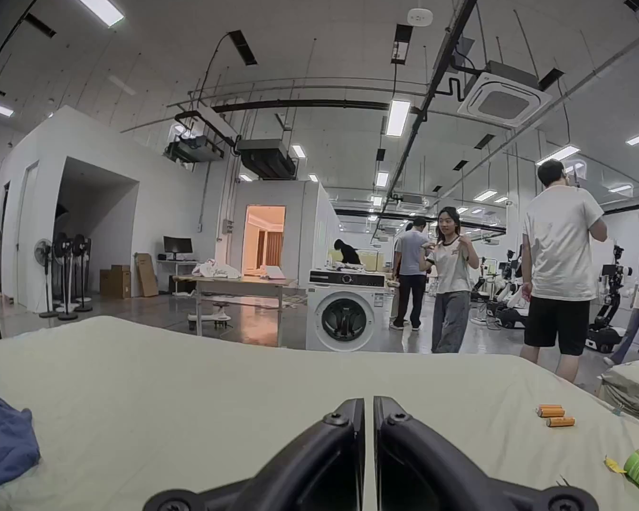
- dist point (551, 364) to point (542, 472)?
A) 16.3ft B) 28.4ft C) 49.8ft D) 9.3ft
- D
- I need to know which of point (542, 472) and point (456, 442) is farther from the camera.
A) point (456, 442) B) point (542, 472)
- A
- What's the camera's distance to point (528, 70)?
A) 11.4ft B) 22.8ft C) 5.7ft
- A
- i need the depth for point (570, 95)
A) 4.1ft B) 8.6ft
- B
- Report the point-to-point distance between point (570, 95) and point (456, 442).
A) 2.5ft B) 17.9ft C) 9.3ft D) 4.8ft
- B
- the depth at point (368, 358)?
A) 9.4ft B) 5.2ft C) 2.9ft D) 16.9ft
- C
